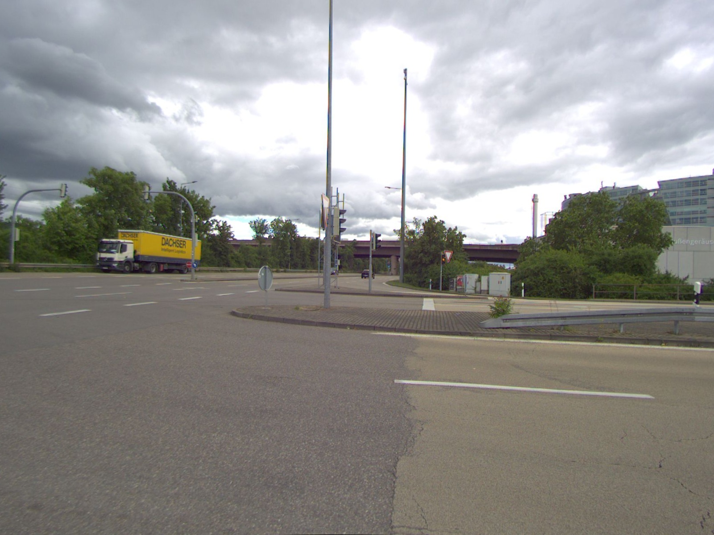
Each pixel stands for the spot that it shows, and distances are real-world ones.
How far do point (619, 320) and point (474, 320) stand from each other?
4172 millimetres

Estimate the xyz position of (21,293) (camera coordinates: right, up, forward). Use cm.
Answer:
(-1086, -79, 1377)

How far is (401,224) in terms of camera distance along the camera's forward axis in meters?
53.1

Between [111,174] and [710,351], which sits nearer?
[710,351]

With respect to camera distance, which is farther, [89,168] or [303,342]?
[89,168]

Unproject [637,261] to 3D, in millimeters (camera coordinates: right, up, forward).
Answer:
(20765, 447, 33515)

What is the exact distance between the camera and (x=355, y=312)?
11811 mm

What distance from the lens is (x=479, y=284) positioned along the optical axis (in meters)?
36.9

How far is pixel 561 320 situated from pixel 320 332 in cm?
594

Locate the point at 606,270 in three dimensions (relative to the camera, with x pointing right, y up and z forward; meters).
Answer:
(19.12, -0.22, 34.68)

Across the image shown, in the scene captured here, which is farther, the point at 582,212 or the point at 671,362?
the point at 582,212

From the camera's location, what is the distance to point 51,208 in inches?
1533

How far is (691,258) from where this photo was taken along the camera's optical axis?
75907mm

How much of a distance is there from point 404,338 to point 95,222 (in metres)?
42.7

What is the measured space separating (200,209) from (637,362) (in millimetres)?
58752

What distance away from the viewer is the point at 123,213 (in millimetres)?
44967

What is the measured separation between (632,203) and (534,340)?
57.6 meters

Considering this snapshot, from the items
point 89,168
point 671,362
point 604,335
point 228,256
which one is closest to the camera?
point 671,362

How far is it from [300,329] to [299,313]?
207 cm

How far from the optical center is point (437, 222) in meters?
44.5

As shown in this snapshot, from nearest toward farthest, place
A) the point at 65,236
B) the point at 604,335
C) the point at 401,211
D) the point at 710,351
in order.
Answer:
the point at 710,351 < the point at 604,335 < the point at 65,236 < the point at 401,211

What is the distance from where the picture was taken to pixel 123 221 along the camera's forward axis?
46.4m

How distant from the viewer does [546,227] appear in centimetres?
6191
